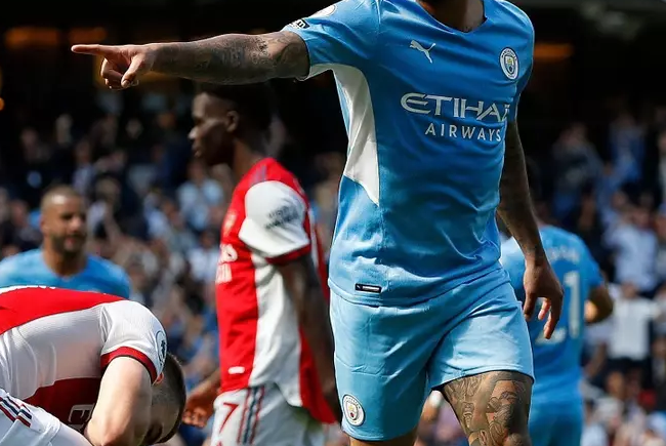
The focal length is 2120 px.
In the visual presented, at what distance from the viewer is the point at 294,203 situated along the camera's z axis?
8.76m

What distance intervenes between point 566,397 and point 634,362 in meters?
12.8

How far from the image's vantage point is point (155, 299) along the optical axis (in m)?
21.9

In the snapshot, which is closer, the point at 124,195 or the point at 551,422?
the point at 551,422

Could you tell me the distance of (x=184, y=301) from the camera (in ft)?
73.0

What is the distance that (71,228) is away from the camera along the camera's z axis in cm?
1047

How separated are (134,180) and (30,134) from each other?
61.1 inches

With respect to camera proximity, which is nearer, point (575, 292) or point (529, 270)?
point (529, 270)

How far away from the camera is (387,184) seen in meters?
6.45

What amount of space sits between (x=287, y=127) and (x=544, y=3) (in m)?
3.68

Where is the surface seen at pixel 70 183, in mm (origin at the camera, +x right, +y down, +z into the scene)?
(-3014, -459, 24287)

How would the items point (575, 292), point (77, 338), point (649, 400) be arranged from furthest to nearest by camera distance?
point (649, 400)
point (575, 292)
point (77, 338)

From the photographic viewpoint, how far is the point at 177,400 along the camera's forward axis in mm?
6134

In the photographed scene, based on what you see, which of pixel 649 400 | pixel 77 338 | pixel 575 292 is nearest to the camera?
pixel 77 338

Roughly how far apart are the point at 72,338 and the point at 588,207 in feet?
66.6

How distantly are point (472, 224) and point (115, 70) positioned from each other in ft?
5.28

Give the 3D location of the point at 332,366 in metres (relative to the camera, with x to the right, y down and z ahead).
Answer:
(0.00, 0.59, 8.68)

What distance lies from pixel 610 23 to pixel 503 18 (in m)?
23.0

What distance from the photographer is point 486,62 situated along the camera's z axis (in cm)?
651

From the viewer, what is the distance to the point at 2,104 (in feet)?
90.3

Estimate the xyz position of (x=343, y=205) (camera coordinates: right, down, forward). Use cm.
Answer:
(3, -5, 658)

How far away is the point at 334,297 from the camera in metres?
6.70

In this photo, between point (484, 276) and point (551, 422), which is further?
point (551, 422)
